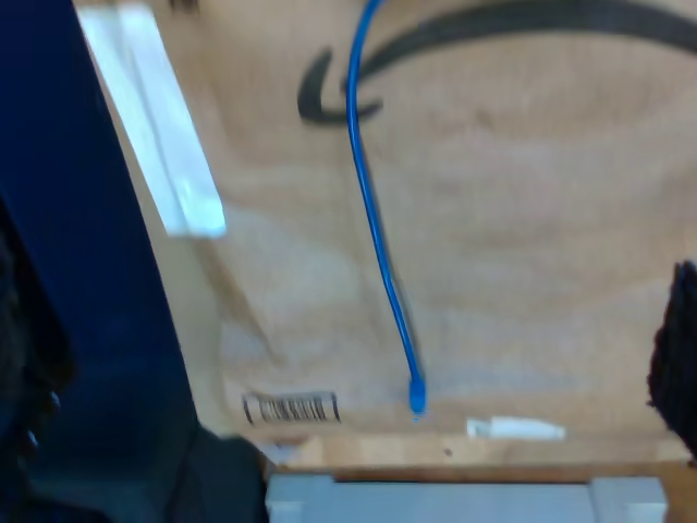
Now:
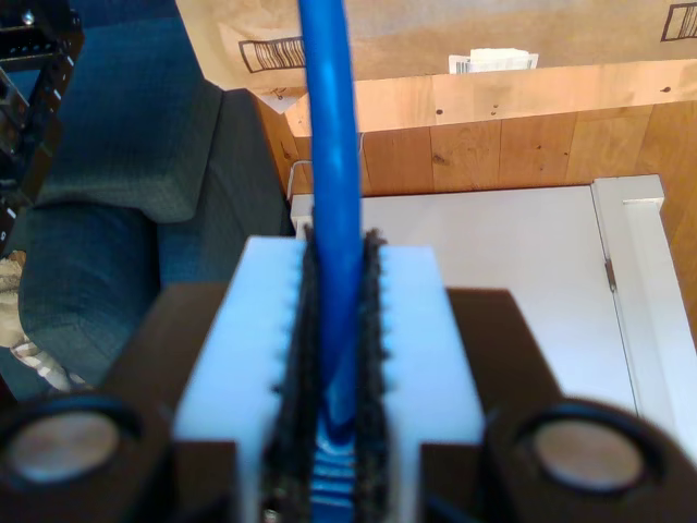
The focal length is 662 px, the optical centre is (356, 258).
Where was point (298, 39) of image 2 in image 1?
[308, 398]
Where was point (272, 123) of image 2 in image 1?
hidden
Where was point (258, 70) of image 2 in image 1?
[259, 420]
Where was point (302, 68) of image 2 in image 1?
[307, 421]
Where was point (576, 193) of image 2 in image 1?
[574, 491]
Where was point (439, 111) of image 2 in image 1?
[448, 452]
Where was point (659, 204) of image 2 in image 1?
[663, 510]
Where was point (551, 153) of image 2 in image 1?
hidden
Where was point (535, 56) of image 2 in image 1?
[561, 428]
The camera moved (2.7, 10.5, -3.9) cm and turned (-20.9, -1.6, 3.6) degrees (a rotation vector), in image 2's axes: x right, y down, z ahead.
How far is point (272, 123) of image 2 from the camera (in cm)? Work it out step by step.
In image 1: hidden, so can't triangulate
Depth ≈ 190.6 cm
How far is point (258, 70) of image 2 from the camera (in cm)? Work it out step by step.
In image 1: (259, 420)
Lens distortion: small
With the camera's turn undone = (259, 420) rotated by (20.9, 1.6, -3.6) degrees = (283, 180)
Disparity in y = 180 - 70 = 110 px
Pixels from centre = 180 - 258 = -78 px
Depth = (focal length * move down - pixels from centre * move ahead) / disparity = (662 * 10.5 - (-78) * (-3.9)) / 110 = (6951 - 304.2) / 110 = 6646.8 / 110 = 60.4 cm
